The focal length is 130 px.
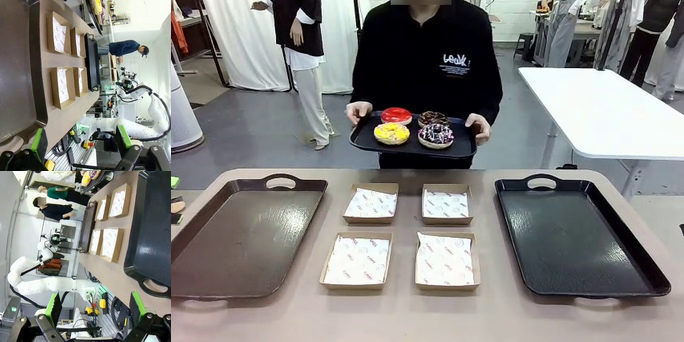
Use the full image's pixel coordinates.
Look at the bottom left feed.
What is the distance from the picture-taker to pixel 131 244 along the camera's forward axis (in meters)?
0.40

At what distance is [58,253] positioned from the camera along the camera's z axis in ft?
13.41

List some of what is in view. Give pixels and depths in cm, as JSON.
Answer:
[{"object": "black tray", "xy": [169, 224], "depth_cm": 27.2}]

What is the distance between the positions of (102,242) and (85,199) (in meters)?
2.29

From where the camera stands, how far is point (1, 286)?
10.215ft

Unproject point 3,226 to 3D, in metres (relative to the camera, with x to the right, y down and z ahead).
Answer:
(-2.087, -0.765, 2.744)

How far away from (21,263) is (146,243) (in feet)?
2.91

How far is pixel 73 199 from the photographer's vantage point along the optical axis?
2600 mm

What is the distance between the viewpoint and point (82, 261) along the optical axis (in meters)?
1.02

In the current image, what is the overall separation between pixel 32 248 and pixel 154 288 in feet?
13.13

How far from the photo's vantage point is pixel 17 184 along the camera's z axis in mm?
2886

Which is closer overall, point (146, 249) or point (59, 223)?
point (146, 249)

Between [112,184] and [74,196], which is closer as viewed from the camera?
[112,184]

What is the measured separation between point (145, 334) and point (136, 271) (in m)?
0.33

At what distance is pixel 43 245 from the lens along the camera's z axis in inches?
41.14

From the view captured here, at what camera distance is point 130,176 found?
0.49m

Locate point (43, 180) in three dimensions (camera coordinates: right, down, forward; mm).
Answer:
(-1449, -2540, 3650)

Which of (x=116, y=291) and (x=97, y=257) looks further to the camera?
(x=97, y=257)
